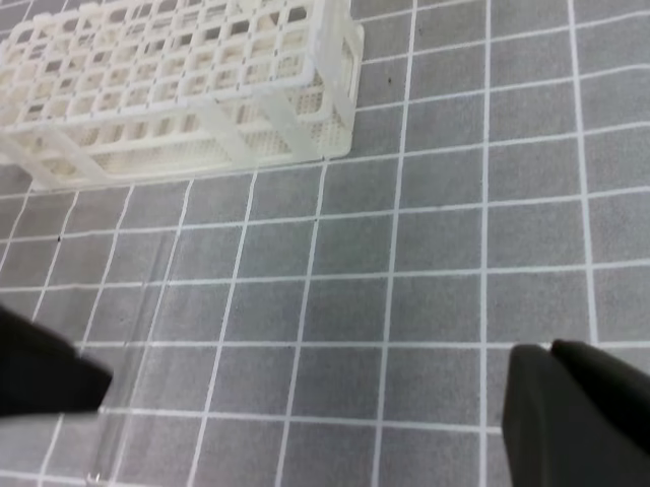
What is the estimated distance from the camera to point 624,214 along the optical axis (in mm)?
296

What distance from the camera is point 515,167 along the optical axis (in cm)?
32.9

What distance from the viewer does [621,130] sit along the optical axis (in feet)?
1.038

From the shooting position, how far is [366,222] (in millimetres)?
347

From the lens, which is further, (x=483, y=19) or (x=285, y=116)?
(x=483, y=19)

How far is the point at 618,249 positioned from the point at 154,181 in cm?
28.8

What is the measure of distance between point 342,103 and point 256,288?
120 mm

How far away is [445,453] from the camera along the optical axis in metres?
0.277

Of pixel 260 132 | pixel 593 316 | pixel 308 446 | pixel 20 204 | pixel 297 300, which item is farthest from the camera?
pixel 20 204

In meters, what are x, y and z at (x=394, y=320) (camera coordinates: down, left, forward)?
(0.030, -0.041, 0.314)

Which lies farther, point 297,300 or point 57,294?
point 57,294

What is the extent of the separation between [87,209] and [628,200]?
0.337 m

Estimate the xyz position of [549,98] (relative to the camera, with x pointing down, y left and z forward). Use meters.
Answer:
(-0.088, -0.129, 0.340)

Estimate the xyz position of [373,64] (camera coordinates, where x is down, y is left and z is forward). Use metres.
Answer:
(-0.126, -0.038, 0.398)

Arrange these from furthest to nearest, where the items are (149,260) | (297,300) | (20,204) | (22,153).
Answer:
(20,204), (22,153), (149,260), (297,300)

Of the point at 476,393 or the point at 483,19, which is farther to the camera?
the point at 483,19

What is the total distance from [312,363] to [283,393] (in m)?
0.021

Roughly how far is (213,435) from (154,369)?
0.058 metres

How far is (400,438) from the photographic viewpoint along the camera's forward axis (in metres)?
0.287

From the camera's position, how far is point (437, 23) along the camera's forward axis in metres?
0.394

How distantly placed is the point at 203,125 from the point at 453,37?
16.4 cm

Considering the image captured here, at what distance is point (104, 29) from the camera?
41.8 centimetres

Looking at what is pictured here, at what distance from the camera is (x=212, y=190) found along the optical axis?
400mm
